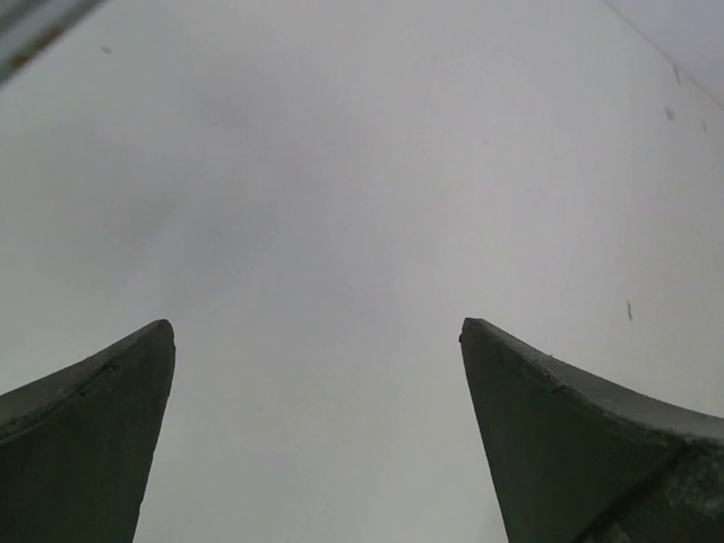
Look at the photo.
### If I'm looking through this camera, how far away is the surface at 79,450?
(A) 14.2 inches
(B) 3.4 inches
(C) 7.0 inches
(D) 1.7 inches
(B) 3.4 inches

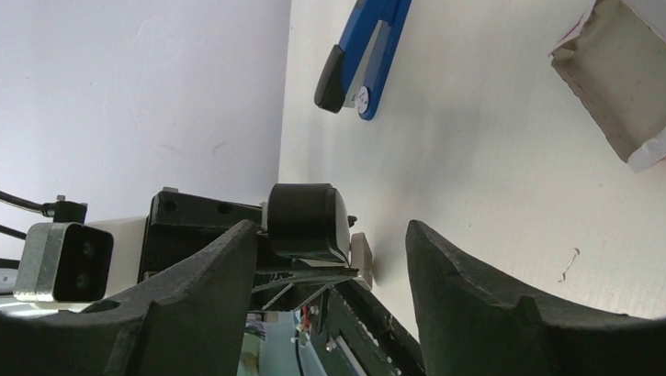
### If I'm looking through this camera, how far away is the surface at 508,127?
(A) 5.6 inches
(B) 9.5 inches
(B) 9.5 inches

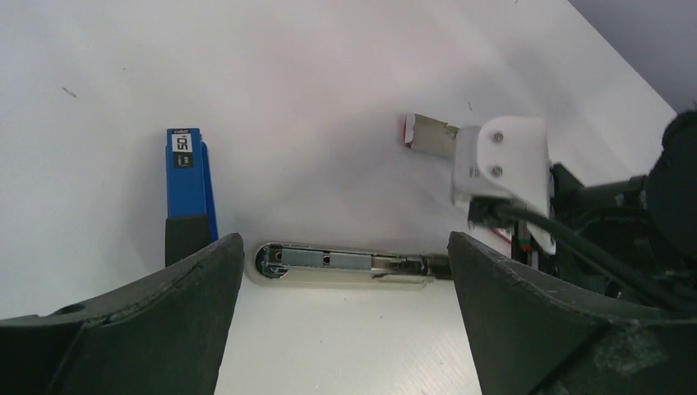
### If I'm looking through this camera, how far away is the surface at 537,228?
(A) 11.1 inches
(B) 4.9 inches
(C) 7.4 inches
(C) 7.4 inches

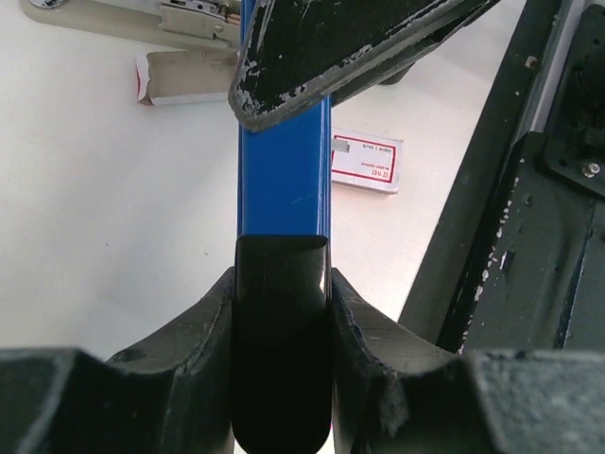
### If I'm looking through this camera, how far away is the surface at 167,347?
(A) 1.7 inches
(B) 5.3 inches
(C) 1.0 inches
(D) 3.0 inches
(D) 3.0 inches

